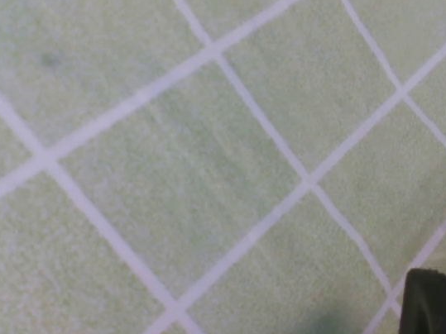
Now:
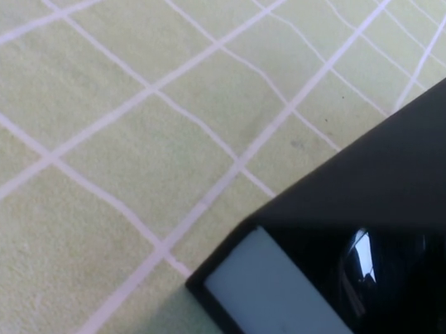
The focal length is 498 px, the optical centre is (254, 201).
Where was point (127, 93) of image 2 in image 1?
[279, 191]
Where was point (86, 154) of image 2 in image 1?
[216, 301]
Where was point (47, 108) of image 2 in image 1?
[180, 226]
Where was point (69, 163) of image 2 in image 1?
[194, 318]
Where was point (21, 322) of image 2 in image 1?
out of view
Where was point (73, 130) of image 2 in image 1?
[206, 261]
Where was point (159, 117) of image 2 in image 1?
[311, 231]
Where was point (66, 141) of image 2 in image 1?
[195, 281]
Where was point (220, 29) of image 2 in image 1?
[412, 64]
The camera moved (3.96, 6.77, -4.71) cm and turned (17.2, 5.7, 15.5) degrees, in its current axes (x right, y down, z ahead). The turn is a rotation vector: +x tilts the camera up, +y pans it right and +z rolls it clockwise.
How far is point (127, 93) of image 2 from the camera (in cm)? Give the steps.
Match in image 1: (279, 191)
Lens distortion: small
Without the rotation = (279, 191) rotated by (-17.2, -5.7, -15.5) degrees = (247, 343)
Disparity in y = 343 - 93 = 250 px
Pixels from centre = 343 - 201 = 142 px
Depth = (focal length * move down - pixels from centre * move ahead) / disparity = (498 * 6.77 - 142 * (-4.71)) / 250 = (3371.46 - (-668.82)) / 250 = 4040.28 / 250 = 16.2 cm
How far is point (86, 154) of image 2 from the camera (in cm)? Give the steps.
Match in image 1: (216, 301)
Lens distortion: small
Without the rotation = (216, 301) rotated by (-17.2, -5.7, -15.5) degrees = (212, 487)
Disparity in y = 487 - 154 = 333 px
Pixels from centre = 487 - 201 = 286 px
Depth = (focal length * move down - pixels from centre * move ahead) / disparity = (498 * 6.77 - 286 * (-4.71)) / 333 = (3371.46 - (-1347.06)) / 333 = 4718.52 / 333 = 14.2 cm
